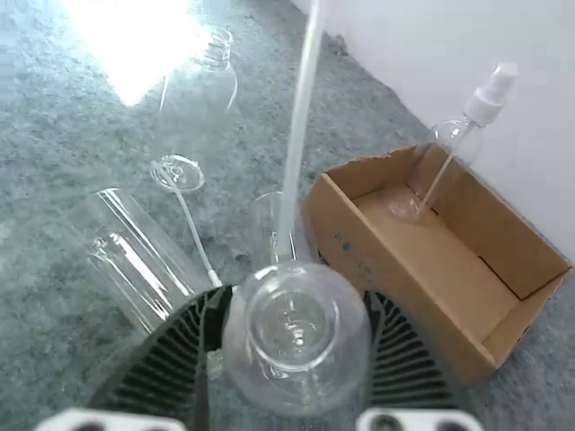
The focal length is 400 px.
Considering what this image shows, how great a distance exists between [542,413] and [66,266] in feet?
1.071

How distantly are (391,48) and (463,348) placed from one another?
42.3 centimetres

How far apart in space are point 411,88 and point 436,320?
1.222 ft

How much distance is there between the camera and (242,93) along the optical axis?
0.406 meters

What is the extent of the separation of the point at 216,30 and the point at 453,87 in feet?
0.943

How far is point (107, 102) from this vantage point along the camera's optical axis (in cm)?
32.5

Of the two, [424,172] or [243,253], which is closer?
[243,253]

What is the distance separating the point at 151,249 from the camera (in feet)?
0.826

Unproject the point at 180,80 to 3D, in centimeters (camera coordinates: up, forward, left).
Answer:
(8.1, 24.2, 6.9)

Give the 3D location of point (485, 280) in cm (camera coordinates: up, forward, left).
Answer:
(-5.6, 35.4, -16.5)

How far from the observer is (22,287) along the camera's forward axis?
0.210 m

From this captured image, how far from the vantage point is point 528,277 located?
34.1cm

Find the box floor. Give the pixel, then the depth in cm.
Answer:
[449,260], 35.4 cm

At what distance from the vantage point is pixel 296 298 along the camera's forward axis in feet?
0.397

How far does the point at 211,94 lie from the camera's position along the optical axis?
245 mm

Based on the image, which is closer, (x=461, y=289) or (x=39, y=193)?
(x=39, y=193)

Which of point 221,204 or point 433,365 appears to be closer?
point 433,365

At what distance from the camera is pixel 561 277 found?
31.5 centimetres

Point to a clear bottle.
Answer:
(296, 346)
